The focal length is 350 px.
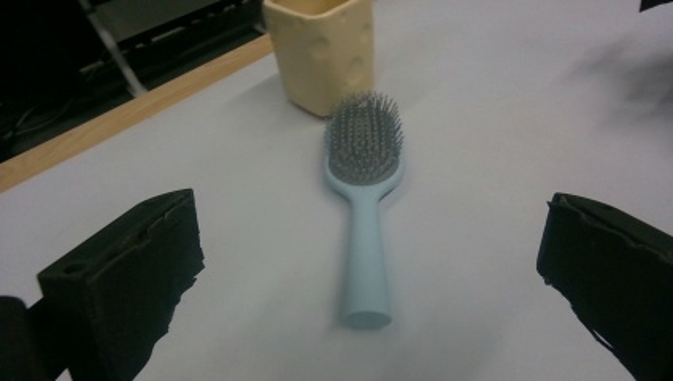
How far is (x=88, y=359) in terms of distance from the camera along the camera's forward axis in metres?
0.059

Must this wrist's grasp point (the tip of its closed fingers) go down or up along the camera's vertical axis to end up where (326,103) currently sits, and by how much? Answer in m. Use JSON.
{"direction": "up", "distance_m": 0.097}

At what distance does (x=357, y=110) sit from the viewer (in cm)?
31.2

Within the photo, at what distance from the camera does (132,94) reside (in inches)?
63.72

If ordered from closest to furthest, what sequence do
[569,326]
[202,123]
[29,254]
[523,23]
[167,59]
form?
[569,326]
[29,254]
[202,123]
[523,23]
[167,59]

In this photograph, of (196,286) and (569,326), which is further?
(196,286)

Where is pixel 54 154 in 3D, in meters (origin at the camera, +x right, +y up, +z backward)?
(-0.344, 0.044, -0.417)

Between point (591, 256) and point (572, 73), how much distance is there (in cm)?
40.5

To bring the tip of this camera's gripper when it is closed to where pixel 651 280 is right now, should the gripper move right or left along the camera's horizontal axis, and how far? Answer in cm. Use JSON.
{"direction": "right", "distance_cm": 4.7}

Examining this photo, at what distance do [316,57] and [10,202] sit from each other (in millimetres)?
336

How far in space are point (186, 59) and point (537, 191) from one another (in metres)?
1.923

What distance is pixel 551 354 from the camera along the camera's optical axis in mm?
210

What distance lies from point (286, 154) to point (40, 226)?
0.236 m

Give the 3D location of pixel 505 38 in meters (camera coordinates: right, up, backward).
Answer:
(0.221, 0.199, -0.447)

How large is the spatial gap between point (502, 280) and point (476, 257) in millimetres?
23

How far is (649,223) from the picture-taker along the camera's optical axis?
0.259 m

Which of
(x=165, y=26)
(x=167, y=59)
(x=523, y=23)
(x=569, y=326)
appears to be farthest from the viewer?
(x=167, y=59)

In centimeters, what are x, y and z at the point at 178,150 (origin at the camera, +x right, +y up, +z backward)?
(-16.9, 4.4, -36.7)

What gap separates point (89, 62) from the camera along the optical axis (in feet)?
5.163

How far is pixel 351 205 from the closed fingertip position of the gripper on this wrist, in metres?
0.163

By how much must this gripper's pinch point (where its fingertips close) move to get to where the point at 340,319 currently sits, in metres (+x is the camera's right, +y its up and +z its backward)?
(-0.007, -0.081, -0.122)

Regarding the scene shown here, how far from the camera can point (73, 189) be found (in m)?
0.343

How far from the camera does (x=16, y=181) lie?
1.267 ft

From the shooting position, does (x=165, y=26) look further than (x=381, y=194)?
Yes

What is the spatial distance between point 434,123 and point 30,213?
0.406 meters

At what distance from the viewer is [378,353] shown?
220 millimetres
